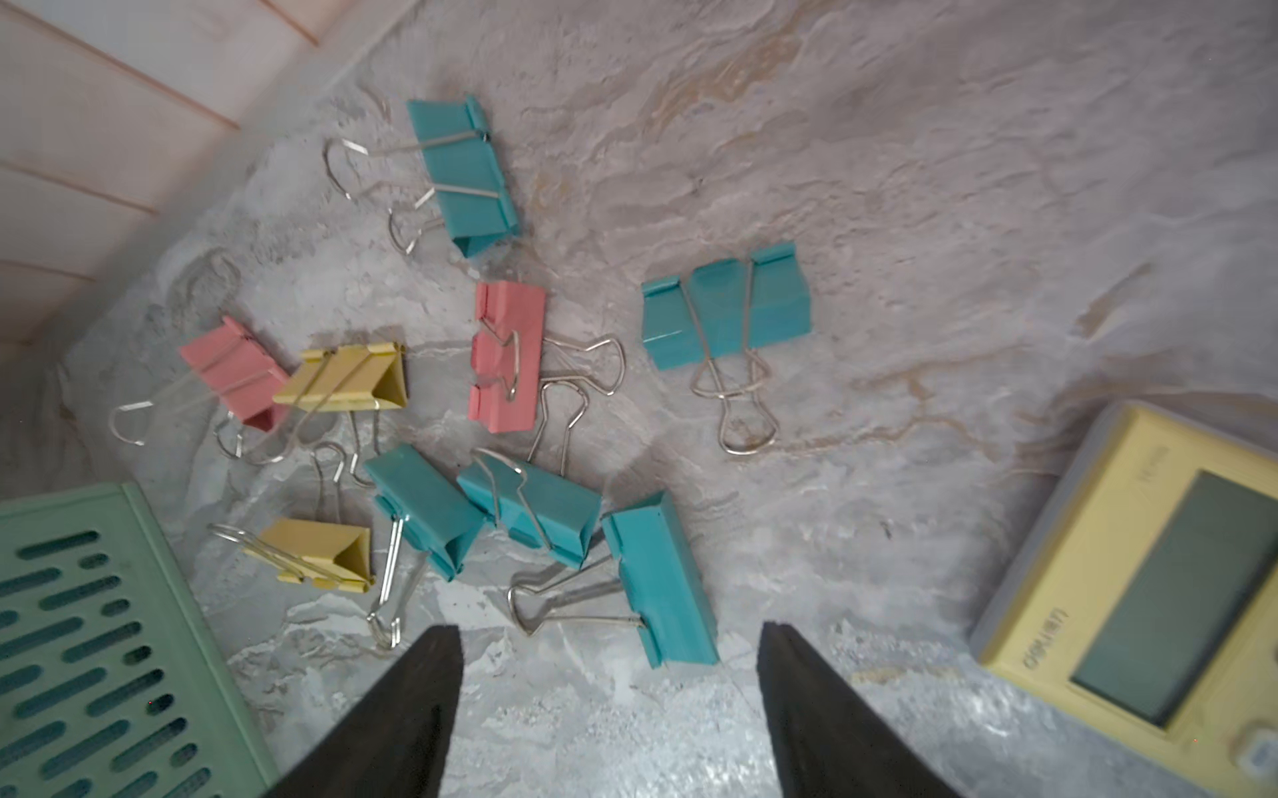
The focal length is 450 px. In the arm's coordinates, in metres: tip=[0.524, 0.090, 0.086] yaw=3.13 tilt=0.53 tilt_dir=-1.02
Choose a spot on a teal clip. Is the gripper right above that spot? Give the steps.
Teal clip: pixel (660, 580)
Spot straight below the gripper: (667, 552)
Offset right in the image ≈ -0.003 m
Offset up in the image ≈ -0.010 m
Image right, in the arm's axes = (cos(yaw), sin(yaw)) = (cos(3.13), sin(3.13)) = (-1.000, 0.012)
Image up, in the arm's axes = (-sin(yaw), cos(yaw)) = (-0.012, -1.000)
Move = offset right × image right + offset up × image up = -0.003 × (-1.000, 0.012) + (-0.010) × (-0.012, -1.000) = (0.003, 0.010) m
Goal = tip + move = (0.524, 0.090) + (0.003, 0.010) = (0.527, 0.100) m
Distance to move = √(0.003² + 0.010²) = 0.010 m
Lined up (within 0.02 m)? 0.010 < 0.02, so yes
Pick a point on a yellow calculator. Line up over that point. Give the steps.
Yellow calculator: pixel (1139, 593)
Spot straight below the gripper: (667, 552)
Offset right in the image ≈ 0.124 m
Offset up in the image ≈ 0.002 m
Image right, in the arm's axes = (cos(yaw), sin(yaw)) = (cos(3.13), sin(3.13)) = (-1.000, 0.012)
Image up, in the arm's axes = (-sin(yaw), cos(yaw)) = (-0.012, -1.000)
Move = offset right × image right + offset up × image up = 0.124 × (-1.000, 0.012) + 0.002 × (-0.012, -1.000) = (-0.124, -0.001) m
Goal = tip + move = (0.524, 0.090) + (-0.124, -0.001) = (0.400, 0.089) m
Distance to move = √((-0.124)² + (-0.001)²) = 0.124 m
Lined up before moving (within 0.02 m)? 0.124 ≥ 0.02, so no
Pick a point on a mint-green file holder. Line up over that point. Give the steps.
Mint-green file holder: pixel (91, 623)
Spot straight below the gripper: (667, 552)
Offset right in the image ≈ -0.257 m
Offset up in the image ≈ -0.053 m
Image right, in the arm's axes = (cos(yaw), sin(yaw)) = (cos(3.13), sin(3.13)) = (-1.000, 0.012)
Image up, in the arm's axes = (-sin(yaw), cos(yaw)) = (-0.012, -1.000)
Move = offset right × image right + offset up × image up = -0.257 × (-1.000, 0.012) + (-0.053) × (-0.012, -1.000) = (0.258, 0.050) m
Goal = tip + move = (0.524, 0.090) + (0.258, 0.050) = (0.782, 0.140) m
Distance to move = √(0.258² + 0.050²) = 0.263 m
Lined up before moving (within 0.02 m)? 0.263 ≥ 0.02, so no
